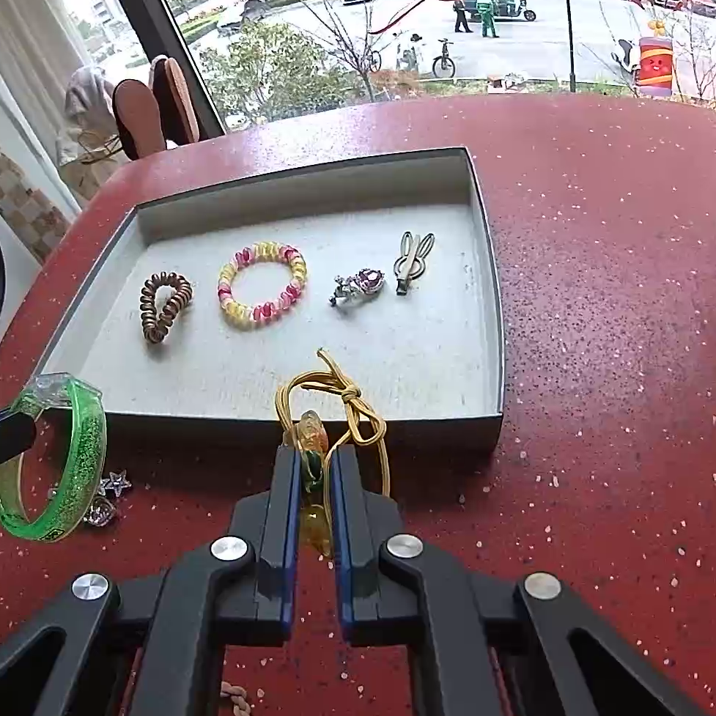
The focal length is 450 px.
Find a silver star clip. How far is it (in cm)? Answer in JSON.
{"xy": [117, 482], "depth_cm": 23.6}
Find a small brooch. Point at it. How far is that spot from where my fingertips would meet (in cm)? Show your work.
Where the fingertips would meet: pixel (314, 471), depth ≈ 12.9 cm
Small brooch: pixel (358, 285), depth ≈ 26.5 cm
Ahead = object depth - fingertip depth = 26.5 - 12.9 = 13.6 cm
Right of the fingertips ≈ 2.7 cm
Down from the fingertips ≈ -7.3 cm
Straight-line distance = sqrt(ahead^2 + right^2 + down^2) = sqrt(13.6^2 + 2.7^2 + (-7.3)^2) = 15.7 cm
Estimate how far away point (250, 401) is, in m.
0.25
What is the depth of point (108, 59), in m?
1.04
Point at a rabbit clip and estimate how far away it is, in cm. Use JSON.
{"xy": [412, 258], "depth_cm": 27.2}
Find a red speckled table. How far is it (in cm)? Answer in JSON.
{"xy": [654, 360], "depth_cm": 18.7}
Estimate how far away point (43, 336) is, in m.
0.36
